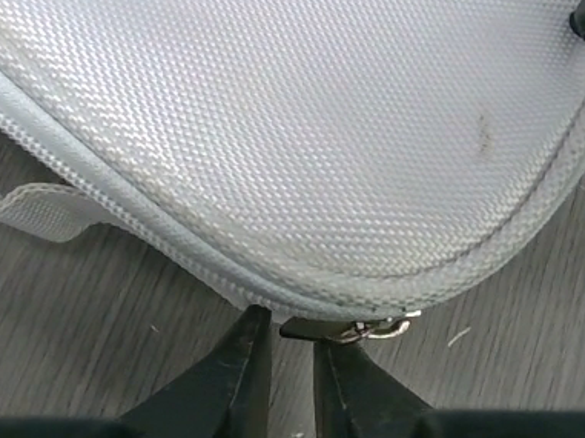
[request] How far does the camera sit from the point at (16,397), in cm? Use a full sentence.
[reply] The range from the camera to the point at (16,397) is 17.8 cm.
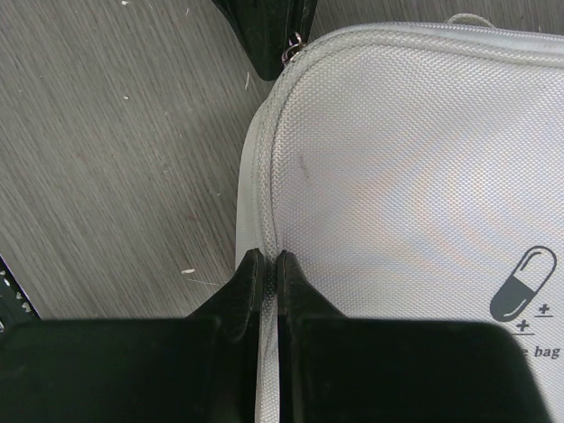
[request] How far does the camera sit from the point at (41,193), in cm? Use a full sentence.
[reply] The range from the camera to the point at (41,193) is 20.3 cm.
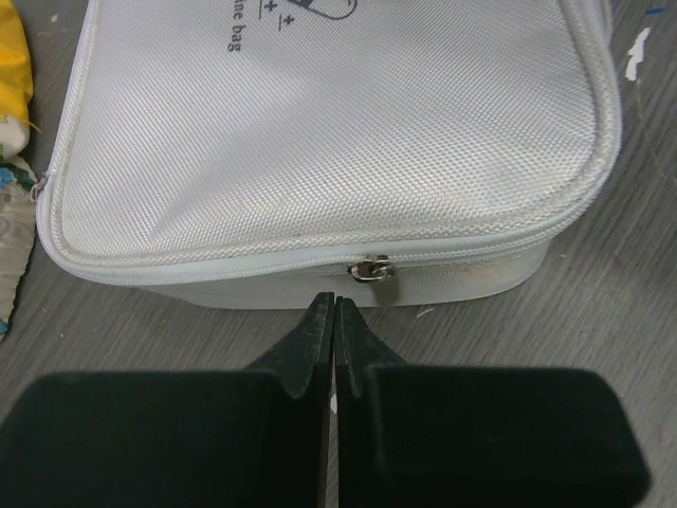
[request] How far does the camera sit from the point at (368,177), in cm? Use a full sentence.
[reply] The range from the camera to the point at (368,177) is 13.5 cm.
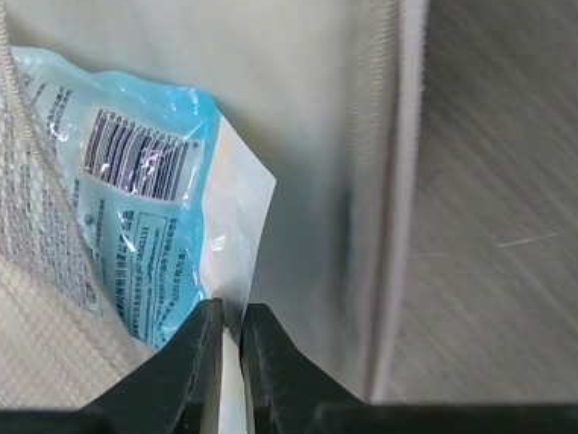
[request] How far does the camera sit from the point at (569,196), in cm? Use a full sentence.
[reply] The range from the camera to the point at (569,196) is 29.5 cm.
